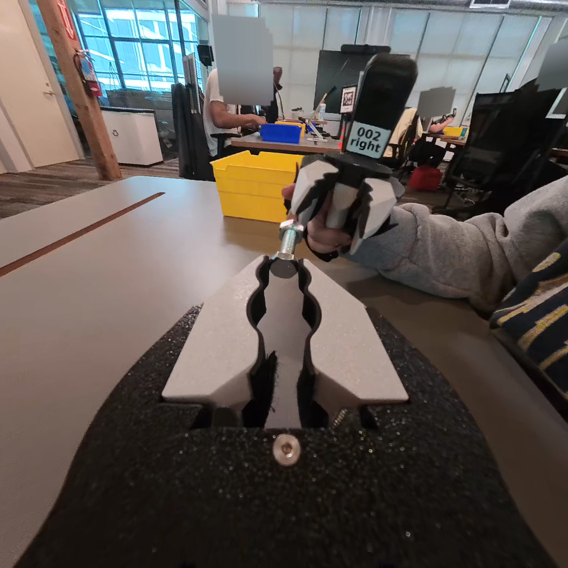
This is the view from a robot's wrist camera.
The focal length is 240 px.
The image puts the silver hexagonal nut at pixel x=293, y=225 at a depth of 16.9 cm.
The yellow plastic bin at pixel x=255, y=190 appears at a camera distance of 45.3 cm.
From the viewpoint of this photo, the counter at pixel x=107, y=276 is 30.6 cm away.
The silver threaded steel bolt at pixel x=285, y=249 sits 15.0 cm from the camera.
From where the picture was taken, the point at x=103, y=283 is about 29.4 cm away.
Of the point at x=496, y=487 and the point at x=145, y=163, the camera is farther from the point at x=145, y=163.
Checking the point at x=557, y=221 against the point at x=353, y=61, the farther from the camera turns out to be the point at x=353, y=61.
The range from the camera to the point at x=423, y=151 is 348.5 cm.
